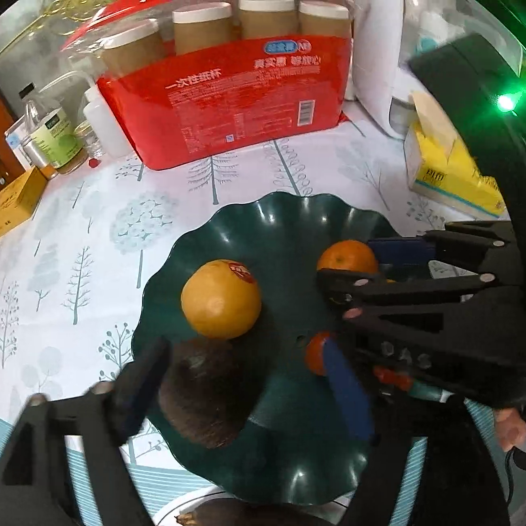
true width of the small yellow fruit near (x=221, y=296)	0.051 m
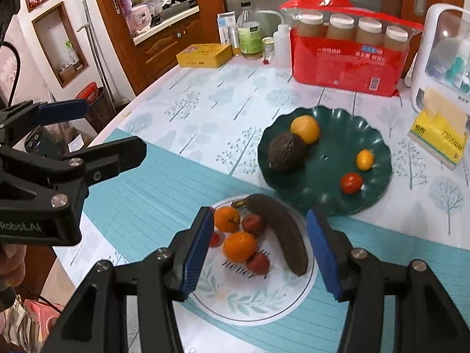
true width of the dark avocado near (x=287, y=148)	0.060 m
